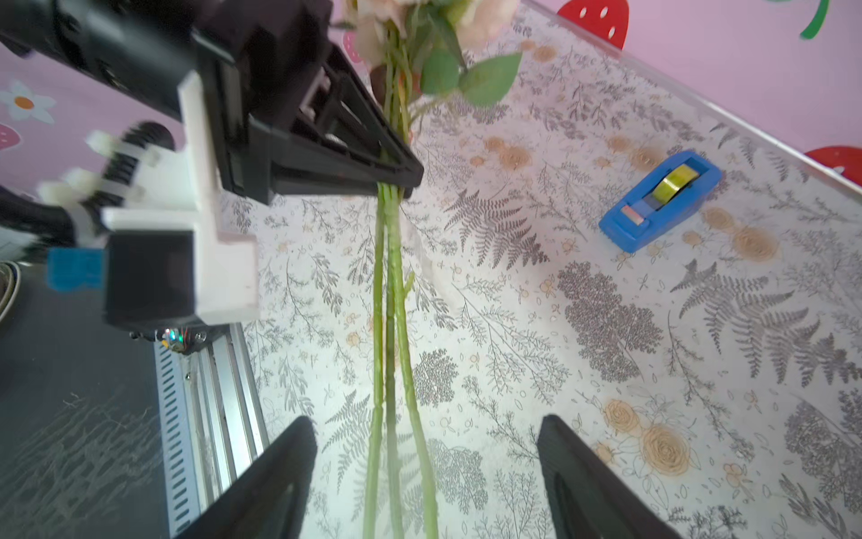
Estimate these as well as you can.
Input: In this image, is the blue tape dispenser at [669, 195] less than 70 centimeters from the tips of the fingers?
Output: Yes
